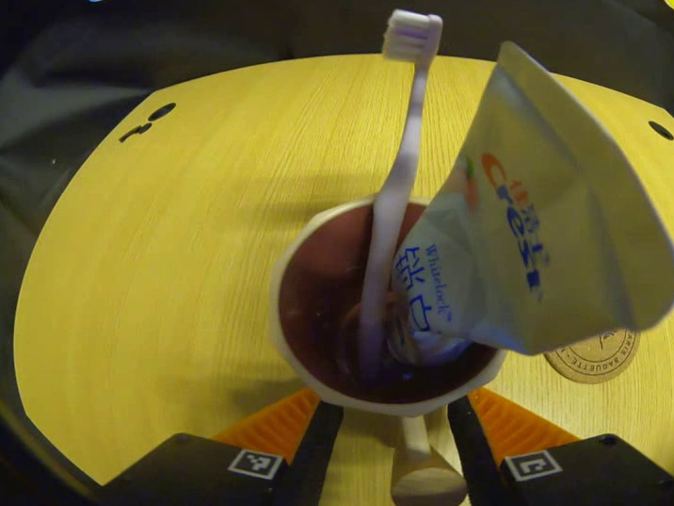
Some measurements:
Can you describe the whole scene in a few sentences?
A cup with a dark reddish interior holds a pale toothbrush and a tube of Crest toothpaste, above a light wood-grain surface. Two gripper fingers with orange pads and black-and-white markers are at the bottom, on either side of the cup. A round brown coaster lies partly hidden to the right, and dark material surrounds the surface.

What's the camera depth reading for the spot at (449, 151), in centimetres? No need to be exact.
around 25 cm

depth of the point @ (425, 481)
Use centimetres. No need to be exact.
around 7 cm

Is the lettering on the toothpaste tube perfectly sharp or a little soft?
A little soft

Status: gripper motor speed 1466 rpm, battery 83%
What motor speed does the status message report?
1466 rpm

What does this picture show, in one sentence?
It shows a robot gripper at a cup containing a toothbrush and a toothpaste tube, over a wood-grain surface.

